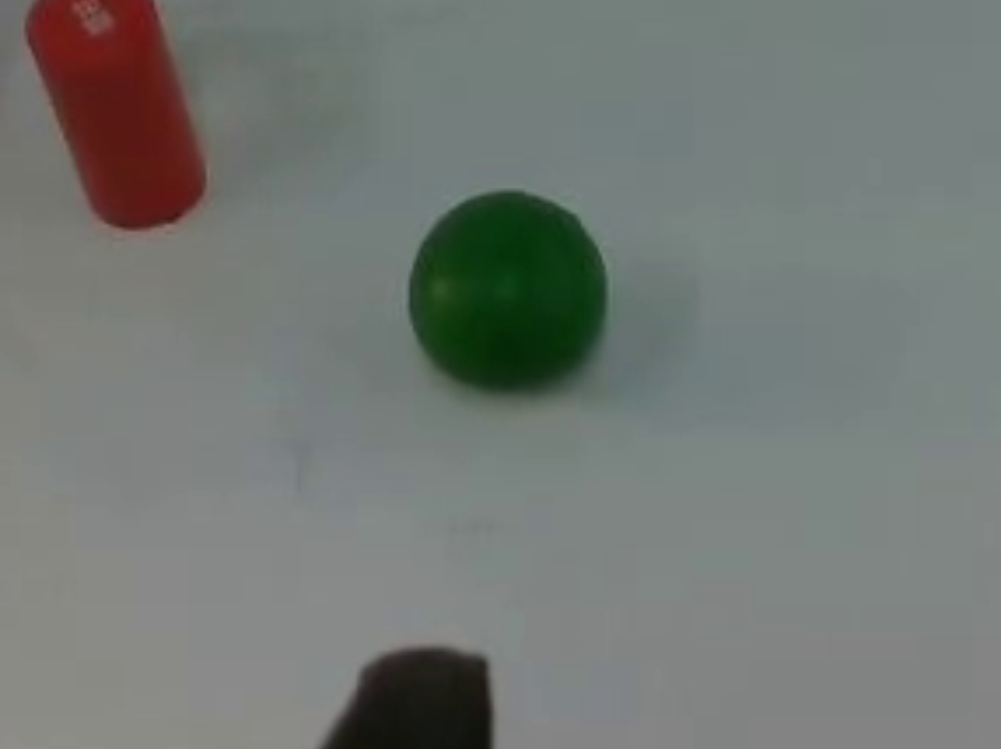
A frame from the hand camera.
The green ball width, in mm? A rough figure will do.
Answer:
approximately 42 millimeters
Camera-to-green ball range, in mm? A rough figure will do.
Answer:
approximately 450 millimeters
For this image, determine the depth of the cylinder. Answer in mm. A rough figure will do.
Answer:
approximately 469 millimeters
